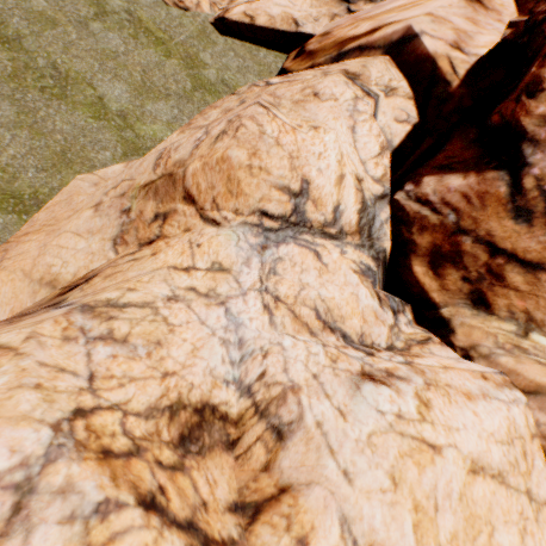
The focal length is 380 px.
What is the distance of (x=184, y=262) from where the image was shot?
5.56m

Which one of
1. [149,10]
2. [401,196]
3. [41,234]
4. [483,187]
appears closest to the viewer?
[483,187]

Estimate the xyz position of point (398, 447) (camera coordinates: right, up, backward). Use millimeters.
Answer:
(1239, -1710, -4105)

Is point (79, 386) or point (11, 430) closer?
point (11, 430)

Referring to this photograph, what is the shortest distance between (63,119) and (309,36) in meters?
7.85

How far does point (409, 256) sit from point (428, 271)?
0.38 m

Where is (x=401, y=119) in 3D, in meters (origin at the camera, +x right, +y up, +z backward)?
(2.81, 3.42, -8.27)

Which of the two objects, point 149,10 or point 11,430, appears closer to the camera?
point 11,430

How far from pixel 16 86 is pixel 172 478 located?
32.4ft

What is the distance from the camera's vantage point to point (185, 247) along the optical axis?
5.87 meters

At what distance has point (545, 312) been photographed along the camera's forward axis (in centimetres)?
567

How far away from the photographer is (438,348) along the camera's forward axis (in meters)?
5.92

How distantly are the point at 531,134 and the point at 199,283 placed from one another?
5285 millimetres

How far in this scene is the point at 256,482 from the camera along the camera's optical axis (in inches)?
152

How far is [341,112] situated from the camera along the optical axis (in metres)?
7.14

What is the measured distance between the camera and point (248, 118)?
6.26 m

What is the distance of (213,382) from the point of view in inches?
164

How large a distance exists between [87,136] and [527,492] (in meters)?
9.96

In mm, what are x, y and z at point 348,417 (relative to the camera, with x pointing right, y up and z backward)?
(774, -1480, -4226)

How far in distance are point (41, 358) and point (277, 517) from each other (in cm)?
238

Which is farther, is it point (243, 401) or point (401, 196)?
point (401, 196)

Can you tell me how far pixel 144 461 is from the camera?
2.93 meters

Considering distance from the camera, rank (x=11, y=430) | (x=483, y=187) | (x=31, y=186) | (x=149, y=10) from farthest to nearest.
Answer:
(x=149, y=10)
(x=31, y=186)
(x=483, y=187)
(x=11, y=430)
